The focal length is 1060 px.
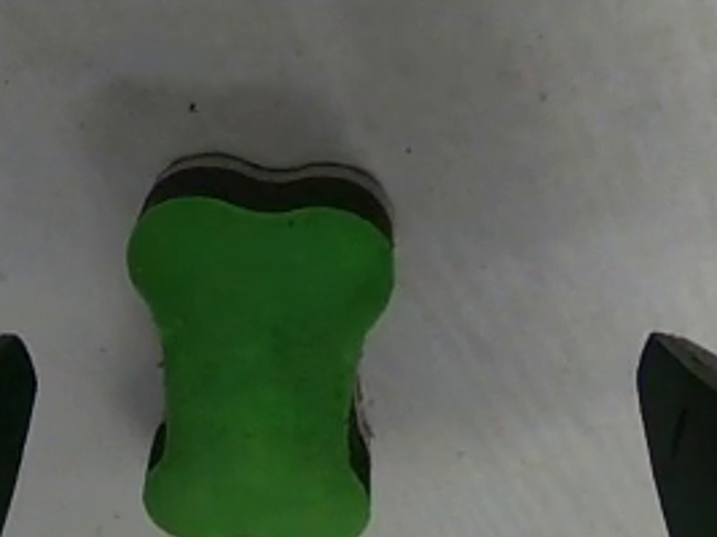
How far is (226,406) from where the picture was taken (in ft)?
0.57

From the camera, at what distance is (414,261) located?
0.18 metres

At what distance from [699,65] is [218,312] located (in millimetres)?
81

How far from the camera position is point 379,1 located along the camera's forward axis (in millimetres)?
152

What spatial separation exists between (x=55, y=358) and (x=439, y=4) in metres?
0.10

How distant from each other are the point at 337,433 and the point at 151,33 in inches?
2.80

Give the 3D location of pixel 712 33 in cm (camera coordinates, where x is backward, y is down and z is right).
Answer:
(-15.2, -3.4, 5.2)

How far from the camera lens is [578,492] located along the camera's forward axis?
0.21 m

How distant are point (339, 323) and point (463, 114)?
0.04 metres

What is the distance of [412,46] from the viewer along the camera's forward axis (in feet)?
0.51

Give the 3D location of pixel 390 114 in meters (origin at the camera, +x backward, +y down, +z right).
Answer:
(-0.162, -0.024, 0.005)

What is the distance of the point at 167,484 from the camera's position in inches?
7.26

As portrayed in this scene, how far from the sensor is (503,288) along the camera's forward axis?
180 millimetres

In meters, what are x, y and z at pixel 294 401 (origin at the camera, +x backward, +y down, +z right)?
(-0.172, 0.021, -0.010)

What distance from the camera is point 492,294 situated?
7.11 inches

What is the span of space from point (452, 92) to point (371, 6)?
1.8cm

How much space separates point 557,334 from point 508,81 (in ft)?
0.16

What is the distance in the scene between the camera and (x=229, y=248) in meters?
0.16
